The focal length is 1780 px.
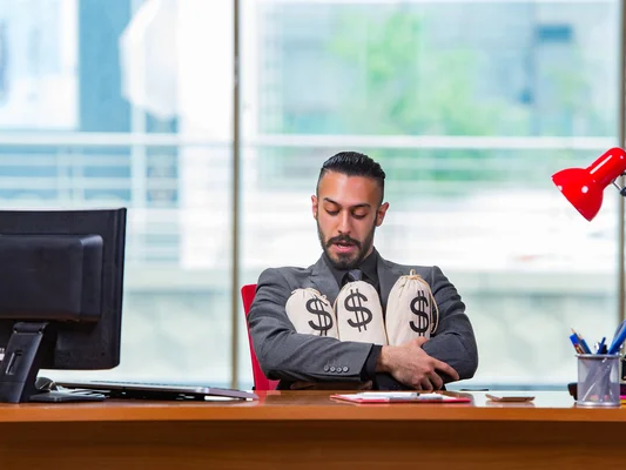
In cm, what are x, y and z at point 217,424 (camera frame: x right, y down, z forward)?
(-19, 38, 357)

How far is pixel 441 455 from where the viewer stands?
3.57 metres

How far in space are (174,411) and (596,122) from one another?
5036 millimetres

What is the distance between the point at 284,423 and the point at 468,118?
4.70 metres

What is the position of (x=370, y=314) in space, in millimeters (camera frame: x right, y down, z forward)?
(155, 214, 4803)

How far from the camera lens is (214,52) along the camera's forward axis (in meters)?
8.03

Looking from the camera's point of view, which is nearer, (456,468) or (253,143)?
(456,468)

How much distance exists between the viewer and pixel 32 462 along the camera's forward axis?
3568 millimetres

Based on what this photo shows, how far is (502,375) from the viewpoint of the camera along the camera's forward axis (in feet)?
26.7

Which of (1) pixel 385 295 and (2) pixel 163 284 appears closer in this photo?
(1) pixel 385 295

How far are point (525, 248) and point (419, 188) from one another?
21.8 inches

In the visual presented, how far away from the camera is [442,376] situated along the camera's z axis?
15.3 ft

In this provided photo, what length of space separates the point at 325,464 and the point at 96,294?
626 mm

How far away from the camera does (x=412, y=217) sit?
8.07 meters

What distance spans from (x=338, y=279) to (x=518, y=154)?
3.23 metres

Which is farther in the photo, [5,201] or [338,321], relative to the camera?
[5,201]

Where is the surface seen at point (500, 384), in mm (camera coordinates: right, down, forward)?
(860, 685, 8138)

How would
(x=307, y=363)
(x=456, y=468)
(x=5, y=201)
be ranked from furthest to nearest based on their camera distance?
(x=5, y=201), (x=307, y=363), (x=456, y=468)

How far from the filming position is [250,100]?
317 inches

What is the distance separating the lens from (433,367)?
4525 mm

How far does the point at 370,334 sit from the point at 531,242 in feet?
11.2

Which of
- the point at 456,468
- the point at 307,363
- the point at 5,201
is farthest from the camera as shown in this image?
the point at 5,201

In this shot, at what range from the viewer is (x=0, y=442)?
357 cm
